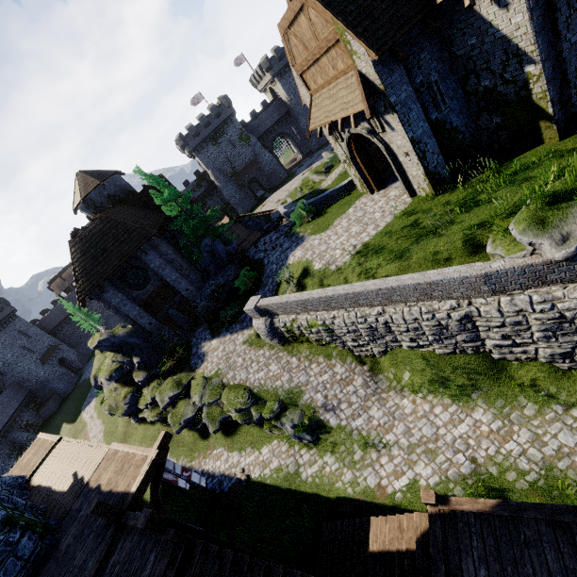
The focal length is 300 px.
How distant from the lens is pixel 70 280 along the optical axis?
5674 cm

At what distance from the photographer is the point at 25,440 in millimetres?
40760

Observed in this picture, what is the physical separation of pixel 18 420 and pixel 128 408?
34.6 m

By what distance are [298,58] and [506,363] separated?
15.4m

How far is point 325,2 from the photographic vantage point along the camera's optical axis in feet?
34.2

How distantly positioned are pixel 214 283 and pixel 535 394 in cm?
1983

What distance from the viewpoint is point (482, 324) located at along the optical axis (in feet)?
32.4

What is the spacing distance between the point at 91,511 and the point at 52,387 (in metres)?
51.2

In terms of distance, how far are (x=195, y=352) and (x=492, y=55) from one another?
22025 millimetres

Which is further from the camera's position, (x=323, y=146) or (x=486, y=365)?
(x=323, y=146)

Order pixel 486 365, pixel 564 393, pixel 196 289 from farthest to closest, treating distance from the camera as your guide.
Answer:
1. pixel 196 289
2. pixel 486 365
3. pixel 564 393

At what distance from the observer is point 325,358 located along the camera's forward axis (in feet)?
51.7

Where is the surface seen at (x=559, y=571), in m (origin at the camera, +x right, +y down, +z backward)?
(4.79, 5.00, -5.28)

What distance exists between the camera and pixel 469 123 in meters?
12.6

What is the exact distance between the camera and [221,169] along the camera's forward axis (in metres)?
55.7

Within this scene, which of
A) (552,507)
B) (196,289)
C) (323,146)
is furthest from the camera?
(323,146)

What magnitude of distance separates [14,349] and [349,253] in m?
56.3

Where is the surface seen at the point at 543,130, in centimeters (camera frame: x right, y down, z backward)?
(907, -561, -1069)

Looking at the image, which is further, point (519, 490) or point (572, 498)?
point (519, 490)

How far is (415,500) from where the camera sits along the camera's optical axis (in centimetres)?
983

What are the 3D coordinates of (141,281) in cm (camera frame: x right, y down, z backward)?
(-1084, -52, -2240)

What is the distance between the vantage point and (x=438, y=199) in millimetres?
12791

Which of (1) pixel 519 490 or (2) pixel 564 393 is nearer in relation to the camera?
(1) pixel 519 490
